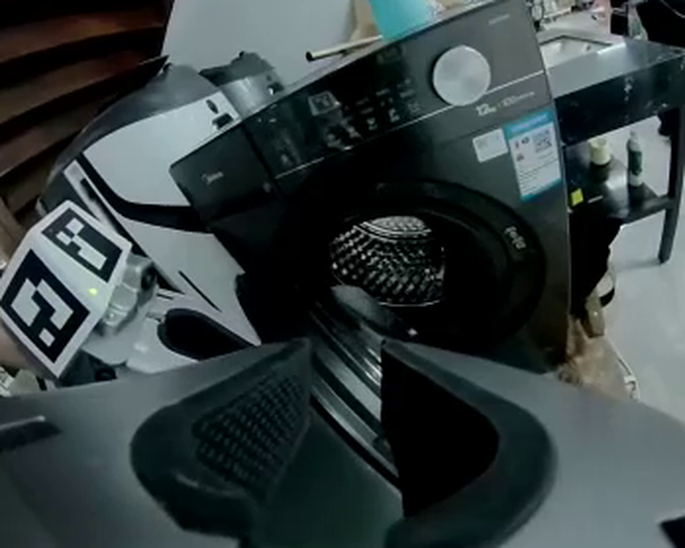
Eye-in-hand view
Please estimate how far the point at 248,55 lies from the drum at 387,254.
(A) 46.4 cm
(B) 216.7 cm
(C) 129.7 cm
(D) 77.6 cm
(C)
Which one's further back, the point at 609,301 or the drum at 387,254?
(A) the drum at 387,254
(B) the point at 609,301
(B)
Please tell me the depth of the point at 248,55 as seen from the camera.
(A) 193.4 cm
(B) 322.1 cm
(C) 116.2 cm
(C)
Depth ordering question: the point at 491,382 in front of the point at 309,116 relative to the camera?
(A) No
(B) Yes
(B)
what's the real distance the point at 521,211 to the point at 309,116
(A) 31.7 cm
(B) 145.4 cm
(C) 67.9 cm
(A)
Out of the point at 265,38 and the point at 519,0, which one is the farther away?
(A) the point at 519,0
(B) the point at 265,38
(B)
